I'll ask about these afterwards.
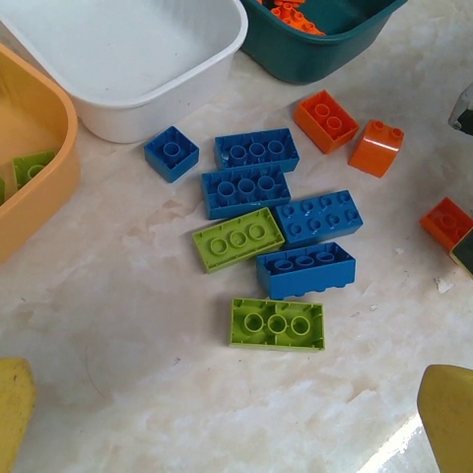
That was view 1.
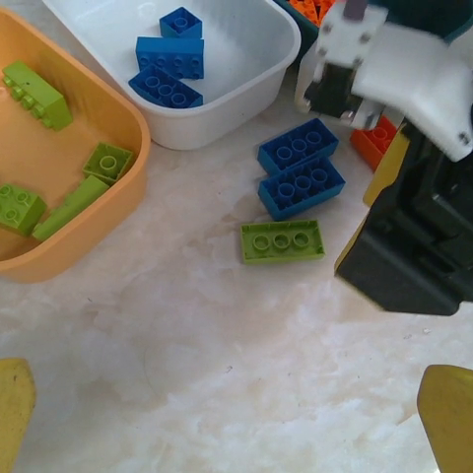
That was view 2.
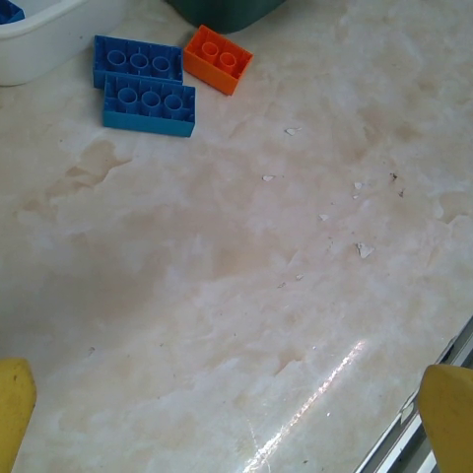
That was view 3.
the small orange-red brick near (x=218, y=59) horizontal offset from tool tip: Left by 0.3 in.
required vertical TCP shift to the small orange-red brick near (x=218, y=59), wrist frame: Up by 2.6 in.
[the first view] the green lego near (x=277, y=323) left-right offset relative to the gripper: Right by 1.4 in.
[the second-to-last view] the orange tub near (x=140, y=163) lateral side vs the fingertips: Left.
